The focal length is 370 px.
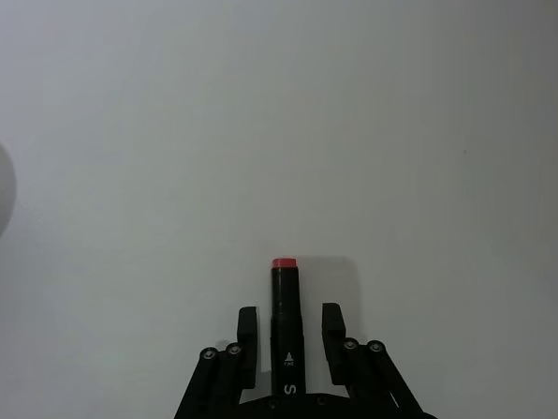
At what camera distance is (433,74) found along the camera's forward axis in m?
0.235

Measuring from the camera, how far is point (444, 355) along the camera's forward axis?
0.194 meters

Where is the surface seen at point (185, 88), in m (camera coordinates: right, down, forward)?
(-0.051, -0.066, 0.203)

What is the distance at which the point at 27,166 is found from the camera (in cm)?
18.0

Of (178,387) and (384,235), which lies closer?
(178,387)

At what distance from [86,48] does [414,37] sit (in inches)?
7.83

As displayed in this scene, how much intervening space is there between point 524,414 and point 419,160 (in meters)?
0.150

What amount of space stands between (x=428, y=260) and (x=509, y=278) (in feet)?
0.173

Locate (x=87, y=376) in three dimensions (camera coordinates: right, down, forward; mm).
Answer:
(-86, 75, 165)

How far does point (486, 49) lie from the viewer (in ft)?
0.816

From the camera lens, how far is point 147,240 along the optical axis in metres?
0.183

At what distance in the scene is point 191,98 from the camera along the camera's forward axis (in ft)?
0.663

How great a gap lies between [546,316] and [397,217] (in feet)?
0.348

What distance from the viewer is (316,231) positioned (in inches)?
7.81

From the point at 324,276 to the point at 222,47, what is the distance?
14.2cm

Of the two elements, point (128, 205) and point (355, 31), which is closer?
point (128, 205)

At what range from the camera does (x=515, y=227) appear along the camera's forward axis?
220mm

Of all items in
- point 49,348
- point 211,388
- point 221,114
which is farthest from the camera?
point 221,114

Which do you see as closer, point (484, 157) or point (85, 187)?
point (85, 187)

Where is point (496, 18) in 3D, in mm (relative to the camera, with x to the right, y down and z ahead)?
(155, -136, 257)

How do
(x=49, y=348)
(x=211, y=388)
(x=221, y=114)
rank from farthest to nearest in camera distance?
(x=221, y=114) > (x=49, y=348) > (x=211, y=388)

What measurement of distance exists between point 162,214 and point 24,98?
0.298 feet

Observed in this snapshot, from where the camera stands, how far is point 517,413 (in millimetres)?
194
